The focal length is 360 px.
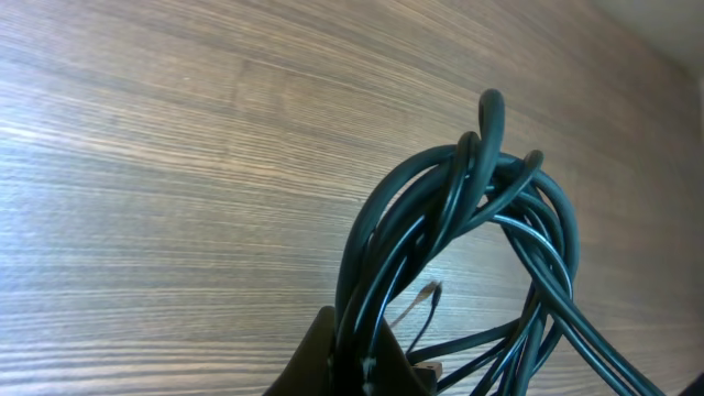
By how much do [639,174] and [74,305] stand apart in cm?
77.2

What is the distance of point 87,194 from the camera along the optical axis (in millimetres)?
232

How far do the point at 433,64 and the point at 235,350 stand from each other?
0.340 meters

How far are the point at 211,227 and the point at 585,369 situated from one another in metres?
0.519

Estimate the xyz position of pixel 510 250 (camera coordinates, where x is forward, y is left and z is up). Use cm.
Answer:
(42.6, -18.9, -6.1)

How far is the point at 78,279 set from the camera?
226mm

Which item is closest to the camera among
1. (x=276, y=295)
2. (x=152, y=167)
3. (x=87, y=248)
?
(x=87, y=248)

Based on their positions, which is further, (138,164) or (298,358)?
(138,164)

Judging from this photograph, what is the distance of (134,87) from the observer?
251mm

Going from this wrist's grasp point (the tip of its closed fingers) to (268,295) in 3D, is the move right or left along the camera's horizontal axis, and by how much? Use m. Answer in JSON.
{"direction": "left", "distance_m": 0.066}

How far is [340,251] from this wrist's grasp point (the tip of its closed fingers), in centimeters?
22.3

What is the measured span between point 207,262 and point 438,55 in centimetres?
31.9

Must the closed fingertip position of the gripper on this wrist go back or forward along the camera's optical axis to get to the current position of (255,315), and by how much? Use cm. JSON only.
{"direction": "forward", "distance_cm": 18.3}

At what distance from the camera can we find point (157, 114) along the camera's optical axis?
25.6cm

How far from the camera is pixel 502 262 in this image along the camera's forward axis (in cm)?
41.7

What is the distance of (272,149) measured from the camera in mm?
295

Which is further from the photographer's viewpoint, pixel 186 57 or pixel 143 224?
pixel 186 57

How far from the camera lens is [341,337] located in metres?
0.077

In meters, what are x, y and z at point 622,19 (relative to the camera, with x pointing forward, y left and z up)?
(0.609, -0.465, 0.311)

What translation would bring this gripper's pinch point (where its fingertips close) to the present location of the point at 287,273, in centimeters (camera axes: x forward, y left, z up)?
(19.7, 5.2, -2.7)

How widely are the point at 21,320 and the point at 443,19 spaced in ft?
1.489

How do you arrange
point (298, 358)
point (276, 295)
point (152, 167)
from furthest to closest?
point (276, 295) → point (152, 167) → point (298, 358)

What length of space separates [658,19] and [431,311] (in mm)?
659

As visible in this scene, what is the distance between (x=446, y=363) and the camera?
36.9 centimetres

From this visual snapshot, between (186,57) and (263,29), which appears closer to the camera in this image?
(186,57)

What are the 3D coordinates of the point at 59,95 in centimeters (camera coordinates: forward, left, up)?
(23.0, 19.1, 6.8)

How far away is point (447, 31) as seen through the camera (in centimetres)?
40.6
